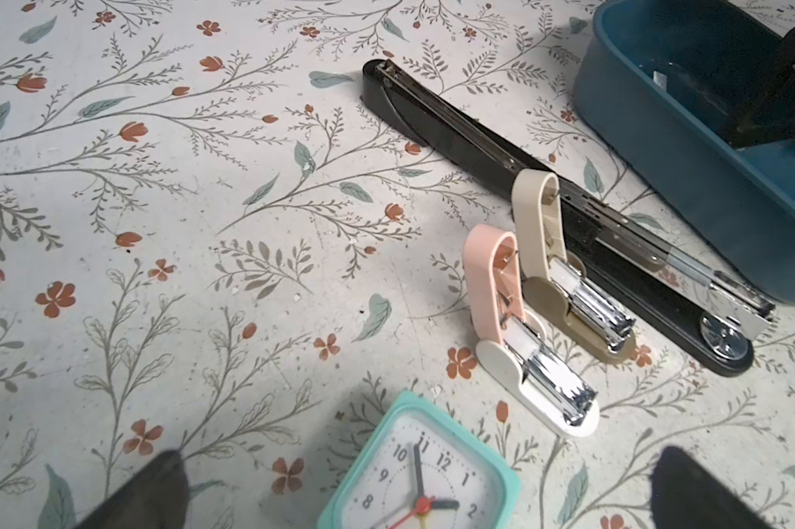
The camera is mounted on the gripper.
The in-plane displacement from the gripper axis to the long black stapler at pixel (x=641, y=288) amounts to 0.133 m right and 0.075 m down.
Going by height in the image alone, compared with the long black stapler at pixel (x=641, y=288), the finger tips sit lower.
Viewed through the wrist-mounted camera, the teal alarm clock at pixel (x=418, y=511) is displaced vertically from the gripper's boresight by 0.091 m down.
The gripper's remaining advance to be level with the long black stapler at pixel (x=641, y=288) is 0.162 m.
